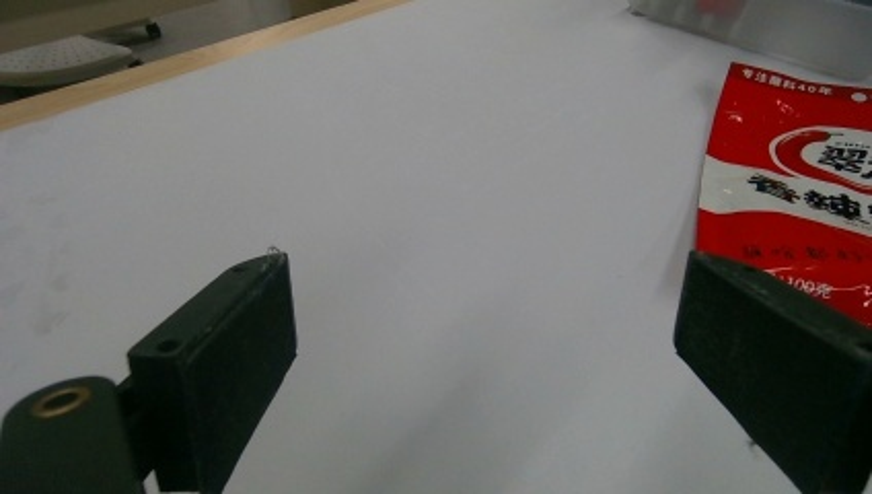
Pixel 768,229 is 1.6 cm above the table.
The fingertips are 7.3 cm off the table.
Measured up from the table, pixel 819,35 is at 2.5 cm.
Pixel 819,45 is 1.8 cm above the table.
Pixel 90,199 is 0.0 cm above the table.
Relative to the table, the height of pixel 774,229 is 1.7 cm.
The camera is 16.2 cm above the table.
